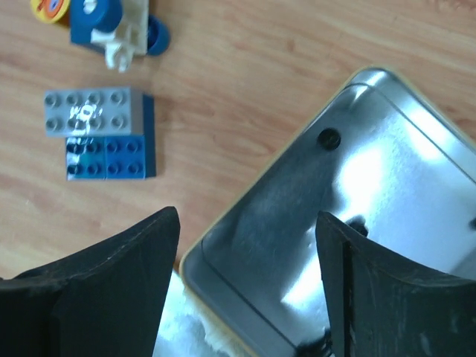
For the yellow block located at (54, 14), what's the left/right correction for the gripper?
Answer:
That's 5.3 in to the left.
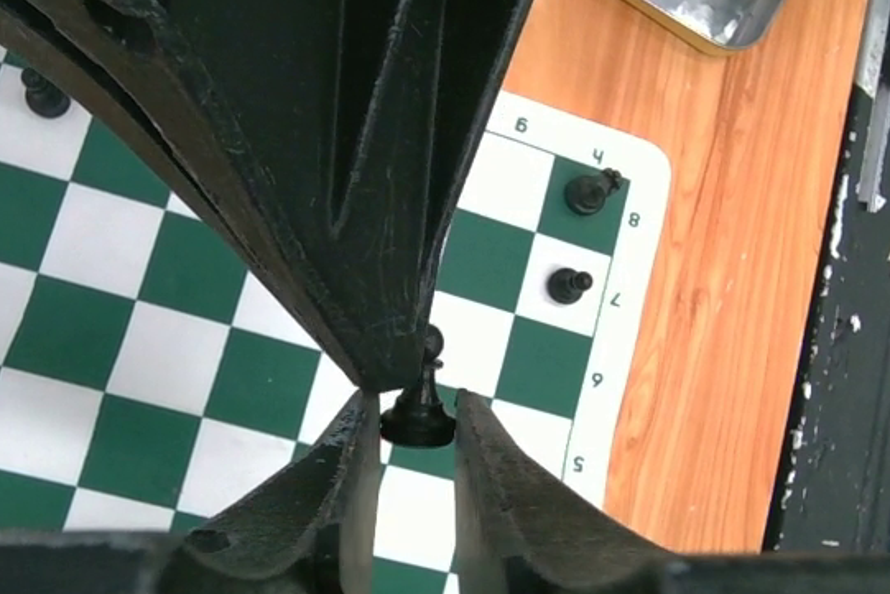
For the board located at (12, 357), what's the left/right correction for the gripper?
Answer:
That's 6.0 in to the left.
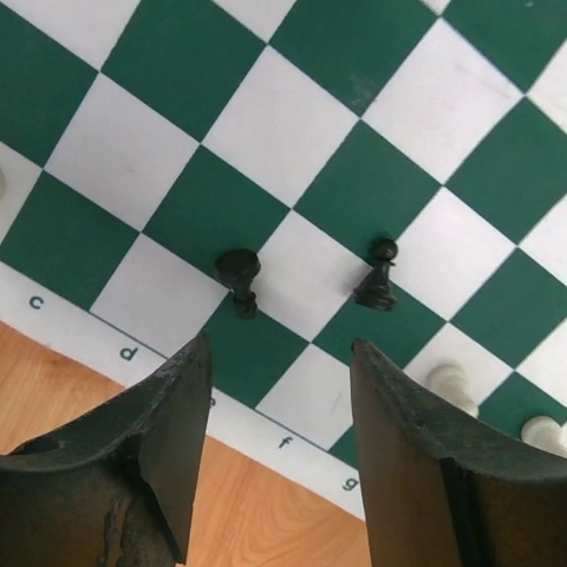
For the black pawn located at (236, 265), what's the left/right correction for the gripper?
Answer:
That's 0.6 in to the left.
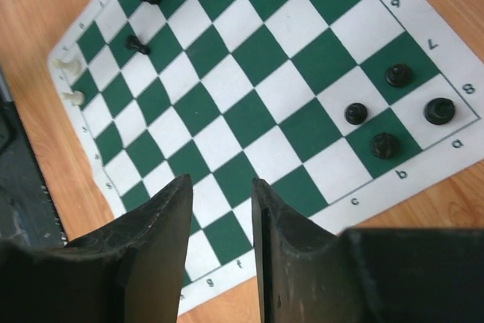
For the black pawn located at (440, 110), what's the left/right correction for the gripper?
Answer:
That's 5.4 in to the right.
